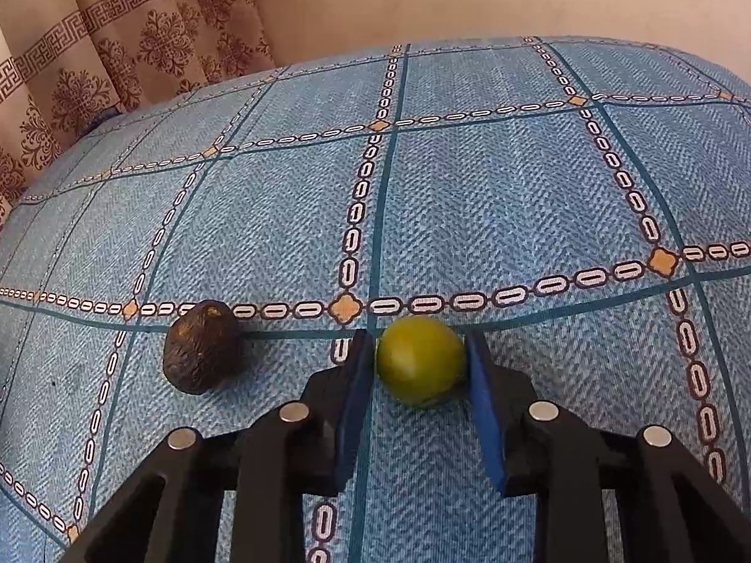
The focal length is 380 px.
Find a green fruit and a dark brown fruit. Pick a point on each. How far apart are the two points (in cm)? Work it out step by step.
Green fruit: at (420, 363), depth ≈ 10.4 cm
Dark brown fruit: at (200, 358), depth ≈ 11.2 cm
Difference in the image plane ≈ 7.6 cm
Depth difference = 11.2 - 10.4 = 0.8 cm
Total distance = √(difference in the image plane² + depth difference²) = √(7.6² + 0.8²) = 7.6 cm
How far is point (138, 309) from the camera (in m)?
0.16
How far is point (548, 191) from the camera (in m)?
0.16
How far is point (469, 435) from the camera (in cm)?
10.8
